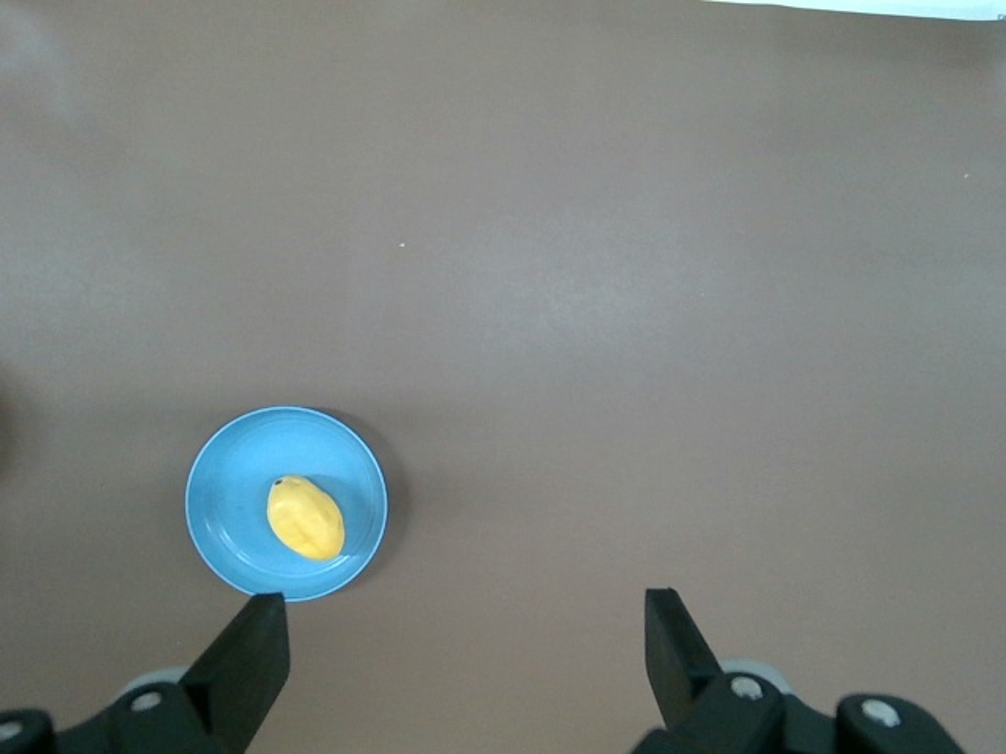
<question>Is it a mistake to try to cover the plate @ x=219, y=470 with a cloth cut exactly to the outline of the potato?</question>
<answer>yes</answer>
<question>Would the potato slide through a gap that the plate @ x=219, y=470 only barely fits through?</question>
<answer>yes</answer>
